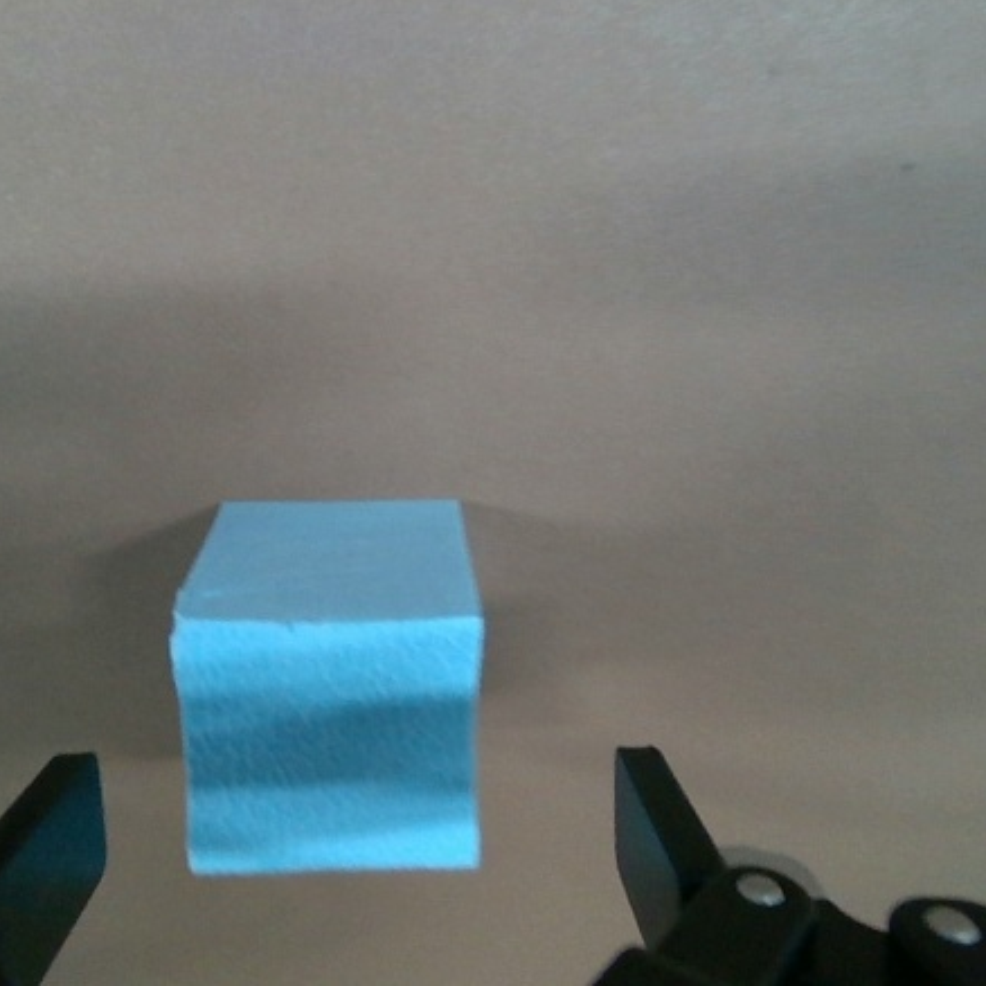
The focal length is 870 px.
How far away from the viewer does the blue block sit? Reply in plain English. The depth at the blue block is 14.7 cm.
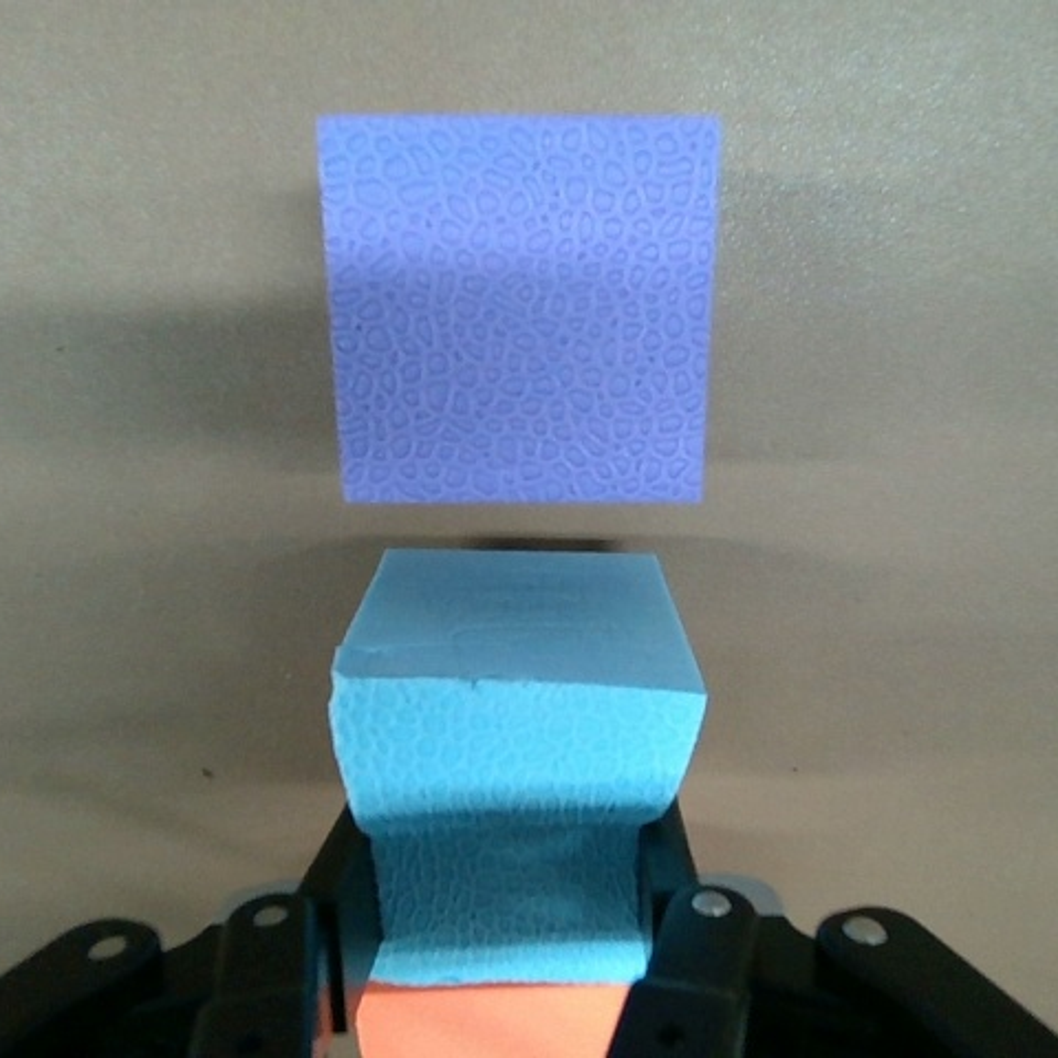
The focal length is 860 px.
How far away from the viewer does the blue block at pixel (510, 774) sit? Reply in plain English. The depth at the blue block at pixel (510, 774) is 14.4 cm.
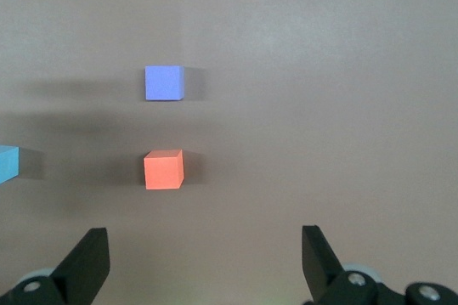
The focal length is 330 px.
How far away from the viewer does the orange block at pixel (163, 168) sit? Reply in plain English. The depth at the orange block at pixel (163, 168) is 60.5 cm.
